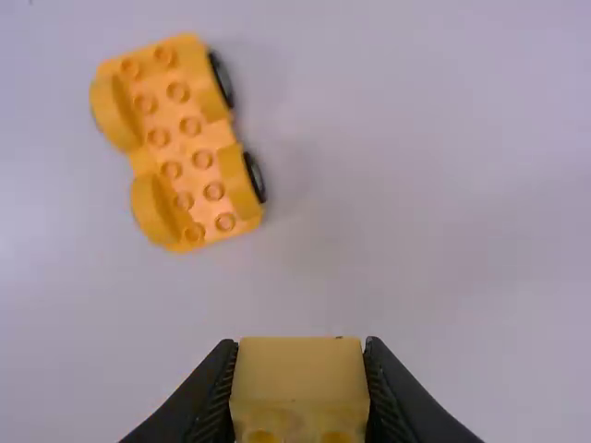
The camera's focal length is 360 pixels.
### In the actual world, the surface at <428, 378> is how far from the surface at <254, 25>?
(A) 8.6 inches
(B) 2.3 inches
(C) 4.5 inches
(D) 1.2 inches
A

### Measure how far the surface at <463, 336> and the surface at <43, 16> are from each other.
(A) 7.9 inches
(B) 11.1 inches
B

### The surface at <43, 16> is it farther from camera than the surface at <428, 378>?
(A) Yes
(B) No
B

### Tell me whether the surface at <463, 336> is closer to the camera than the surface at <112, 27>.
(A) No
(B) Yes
A

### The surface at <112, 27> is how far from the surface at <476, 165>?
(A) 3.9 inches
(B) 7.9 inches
B

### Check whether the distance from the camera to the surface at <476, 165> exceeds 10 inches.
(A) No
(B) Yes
A

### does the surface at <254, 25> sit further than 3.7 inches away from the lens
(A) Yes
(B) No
A

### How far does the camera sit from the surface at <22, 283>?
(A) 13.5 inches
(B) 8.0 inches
B

